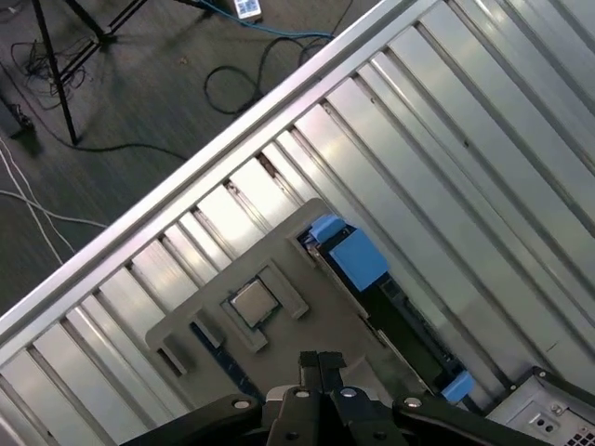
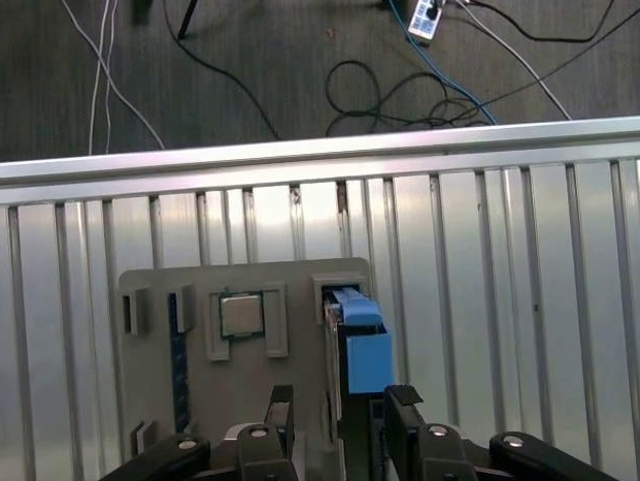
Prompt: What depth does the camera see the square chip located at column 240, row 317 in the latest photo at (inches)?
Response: about 12.8 inches

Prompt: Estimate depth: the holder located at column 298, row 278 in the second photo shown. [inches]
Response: about 13.3 inches

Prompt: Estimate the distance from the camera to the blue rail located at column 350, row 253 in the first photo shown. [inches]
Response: about 7.4 inches

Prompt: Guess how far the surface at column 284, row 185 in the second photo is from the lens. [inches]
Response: about 13.8 inches

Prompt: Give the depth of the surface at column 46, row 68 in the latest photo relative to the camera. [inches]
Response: about 47.1 inches

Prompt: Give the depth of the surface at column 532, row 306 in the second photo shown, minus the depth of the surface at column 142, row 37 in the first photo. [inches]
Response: -33.1 inches

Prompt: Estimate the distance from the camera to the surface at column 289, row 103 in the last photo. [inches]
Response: about 47.4 inches

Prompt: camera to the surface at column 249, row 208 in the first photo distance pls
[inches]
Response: about 14.0 inches

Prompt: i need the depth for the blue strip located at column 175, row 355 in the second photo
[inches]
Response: about 12.3 inches

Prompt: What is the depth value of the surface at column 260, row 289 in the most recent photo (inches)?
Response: about 13.2 inches

